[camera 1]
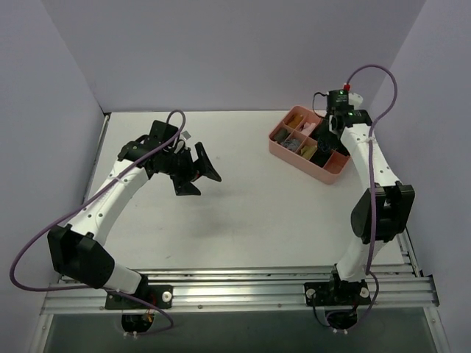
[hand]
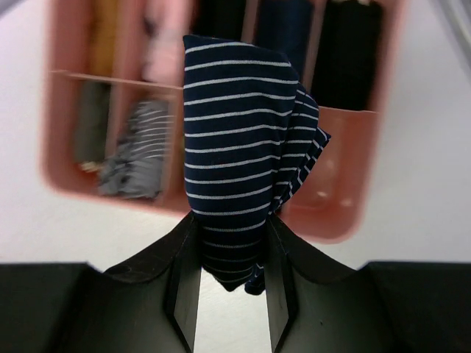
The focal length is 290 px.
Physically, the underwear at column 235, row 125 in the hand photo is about 9.6 centimetres in length.
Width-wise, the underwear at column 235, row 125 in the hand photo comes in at 6.3 centimetres.
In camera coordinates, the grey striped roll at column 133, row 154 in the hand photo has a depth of 28.6 centimetres.
